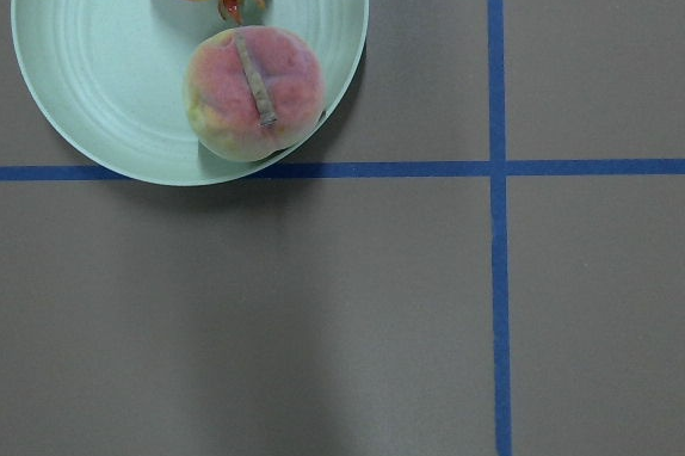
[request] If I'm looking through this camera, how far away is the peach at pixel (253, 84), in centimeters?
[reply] Close to 29.5 centimeters.
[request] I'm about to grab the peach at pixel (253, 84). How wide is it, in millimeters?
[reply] Probably around 77 millimeters.
